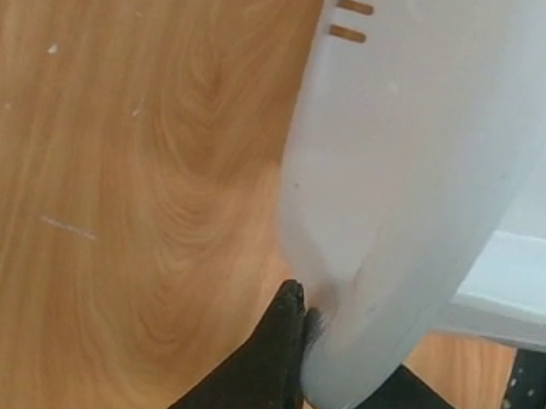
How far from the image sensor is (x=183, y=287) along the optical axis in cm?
31.2

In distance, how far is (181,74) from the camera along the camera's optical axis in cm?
30.6

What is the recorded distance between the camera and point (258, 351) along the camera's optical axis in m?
0.11

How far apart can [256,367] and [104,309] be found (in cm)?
21.9

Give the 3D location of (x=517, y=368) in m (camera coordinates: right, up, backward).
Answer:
(0.118, -0.079, -0.347)

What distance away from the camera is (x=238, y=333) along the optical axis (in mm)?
318

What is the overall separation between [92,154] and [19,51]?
4.8 cm

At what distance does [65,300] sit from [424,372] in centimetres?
16.2

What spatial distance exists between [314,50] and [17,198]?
0.13 m

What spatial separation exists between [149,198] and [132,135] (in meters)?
0.03

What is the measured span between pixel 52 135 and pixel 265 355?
218 mm

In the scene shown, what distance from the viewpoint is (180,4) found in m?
0.30

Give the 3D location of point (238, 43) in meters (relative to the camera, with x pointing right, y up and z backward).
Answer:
(-0.014, 0.067, -0.310)

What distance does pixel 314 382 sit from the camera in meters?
0.10

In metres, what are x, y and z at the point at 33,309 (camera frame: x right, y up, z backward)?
(-0.095, -0.042, -0.301)

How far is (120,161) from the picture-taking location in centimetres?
30.4

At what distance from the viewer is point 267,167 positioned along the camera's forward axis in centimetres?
31.6

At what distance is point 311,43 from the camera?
31.5 cm
